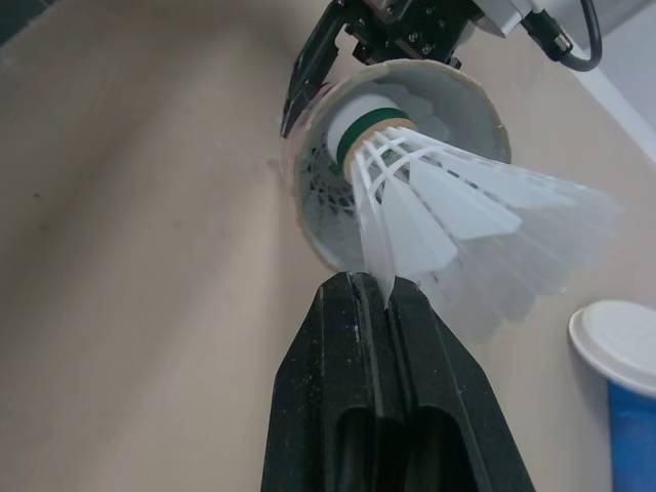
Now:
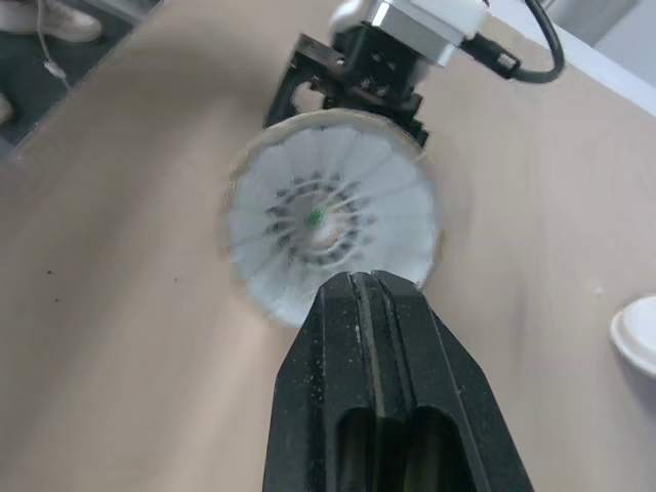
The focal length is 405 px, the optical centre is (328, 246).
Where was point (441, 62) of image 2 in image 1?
[504, 29]
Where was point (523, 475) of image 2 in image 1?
on the gripper
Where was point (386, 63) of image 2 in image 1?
[438, 19]
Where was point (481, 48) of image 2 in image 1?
[543, 24]
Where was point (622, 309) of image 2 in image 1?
[582, 307]
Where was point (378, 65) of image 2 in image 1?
[428, 19]
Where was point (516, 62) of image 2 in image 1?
[569, 45]
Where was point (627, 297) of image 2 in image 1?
[586, 299]
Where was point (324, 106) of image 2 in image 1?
[356, 53]
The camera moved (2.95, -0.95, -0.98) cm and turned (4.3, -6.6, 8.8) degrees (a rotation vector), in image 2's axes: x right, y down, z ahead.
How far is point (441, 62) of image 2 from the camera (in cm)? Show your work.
Match in image 1: (504, 29)
Lens distortion: small
Corrected for the turn = (504, 29) rotated by (-4.3, 6.6, -8.8) degrees = (520, 29)
Shift in x = 520 - 441 = 79 px
Pixels from centre = 520 - 328 = 192 px
Depth = (focal length * move right - pixels from centre * move ahead) / shift = (405 * 2.95 - 192 * (-0.98)) / 79 = (1194.75 - (-188.16)) / 79 = 1382.91 / 79 = 17.5 cm
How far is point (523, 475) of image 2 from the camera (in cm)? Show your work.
Match in image 1: it moves with the camera, so can't triangulate
Estimated depth: about 5.4 cm
